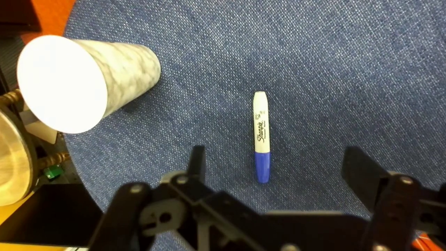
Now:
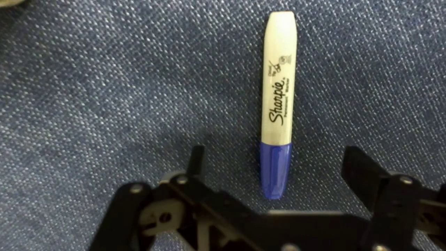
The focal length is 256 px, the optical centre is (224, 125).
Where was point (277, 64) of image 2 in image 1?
[258, 114]
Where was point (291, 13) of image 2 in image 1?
[264, 92]
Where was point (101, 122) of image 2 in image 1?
[177, 140]
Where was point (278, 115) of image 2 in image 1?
[261, 138]
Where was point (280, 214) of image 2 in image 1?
on the gripper
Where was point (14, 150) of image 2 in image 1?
[135, 153]
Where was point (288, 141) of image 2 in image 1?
[268, 151]
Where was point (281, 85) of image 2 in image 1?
[261, 123]
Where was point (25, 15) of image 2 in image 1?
[150, 93]
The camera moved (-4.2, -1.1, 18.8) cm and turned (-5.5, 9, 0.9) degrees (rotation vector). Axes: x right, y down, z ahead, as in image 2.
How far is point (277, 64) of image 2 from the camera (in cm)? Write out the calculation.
Match in image 1: (258, 114)
Lens distortion: small
With the camera's turn undone = (258, 114) rotated by (5.5, -9, -0.9) degrees = (217, 89)
Disparity in x = 217 - 277 = -60 px
Pixels from centre = 217 - 224 = -7 px
Depth = (focal length * move right - pixels from centre * move ahead) / disparity = (256 * (-4.2) - (-7) * 18.8) / (-60) = (-1075.2 - (-131.6)) / (-60) = -943.6 / (-60) = 15.7 cm
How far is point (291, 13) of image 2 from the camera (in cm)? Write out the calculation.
Match in image 1: (264, 92)
Lens distortion: small
With the camera's turn undone = (264, 92) rotated by (5.5, -9, -0.9) degrees = (223, 67)
Disparity in x = 223 - 291 = -68 px
Pixels from centre = 223 - 224 = -1 px
Depth = (focal length * move right - pixels from centre * move ahead) / disparity = (256 * (-4.2) - (-1) * 18.8) / (-68) = (-1075.2 - (-18.8)) / (-68) = -1056.4 / (-68) = 15.5 cm
